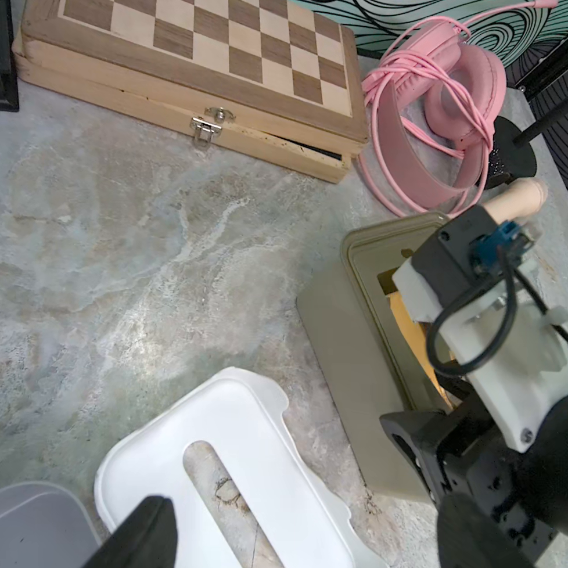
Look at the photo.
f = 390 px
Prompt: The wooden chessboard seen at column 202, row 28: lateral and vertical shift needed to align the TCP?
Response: Left: 3.5 inches, then up: 5.0 inches.

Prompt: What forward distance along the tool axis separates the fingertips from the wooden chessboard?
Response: 13.1 inches.

